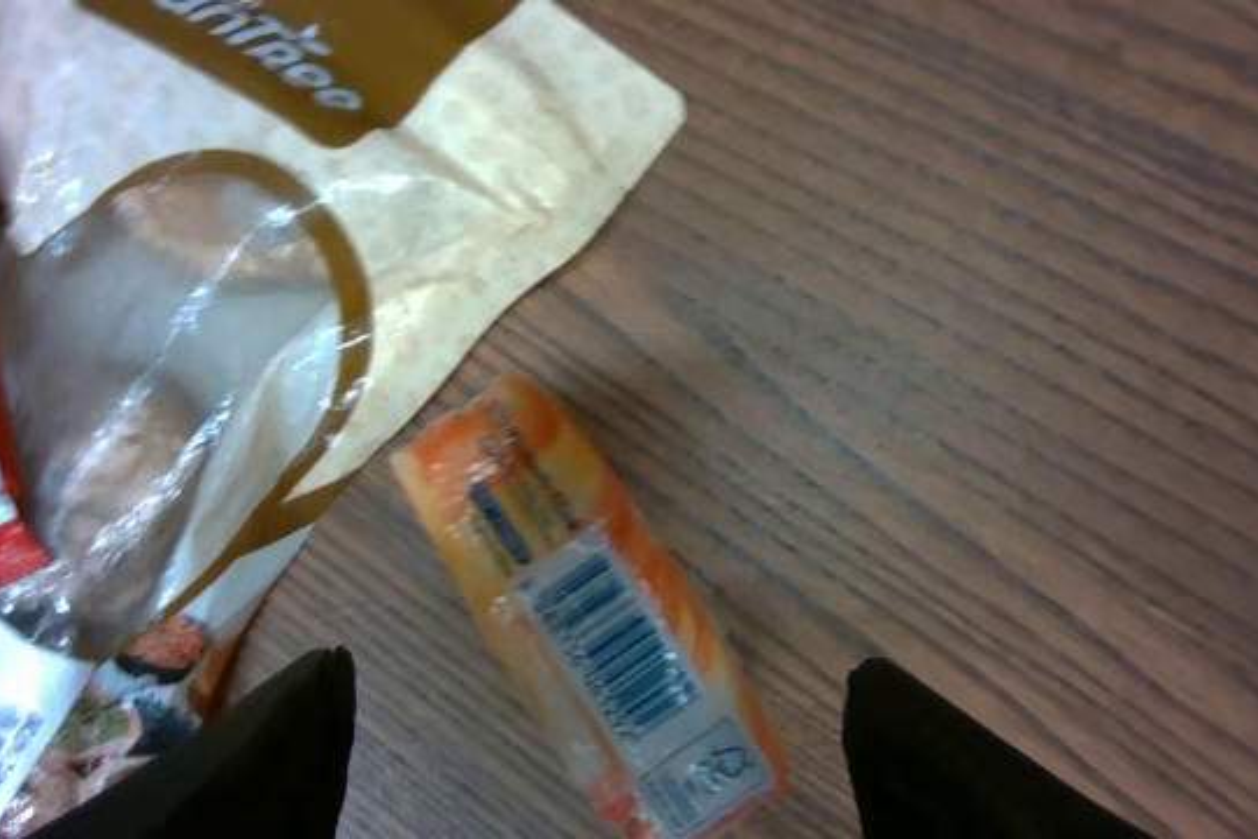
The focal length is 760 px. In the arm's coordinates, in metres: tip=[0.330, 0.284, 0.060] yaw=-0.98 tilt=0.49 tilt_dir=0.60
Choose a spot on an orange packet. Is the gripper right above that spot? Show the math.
Orange packet: at (599, 630)
Going straight down, the gripper lands at: (605, 664)
Offset right in the image ≈ -0.001 m
Offset up in the image ≈ 0.006 m
Image right, in the arm's axes = (cos(yaw), sin(yaw)) = (cos(-0.98), sin(-0.98)) = (0.557, -0.830)
Image up, in the arm's axes = (-sin(yaw), cos(yaw)) = (0.830, 0.557)
Move = offset right × image right + offset up × image up = -0.001 × (0.557, -0.830) + 0.006 × (0.830, 0.557) = (0.004, 0.004) m
New position = tip + move = (0.330, 0.284) + (0.004, 0.004) = (0.334, 0.288) m
Length of the move = √(0.004² + 0.004²) = 0.006 m
Lined up (within 0.02 m)? 0.006 < 0.02, so yes
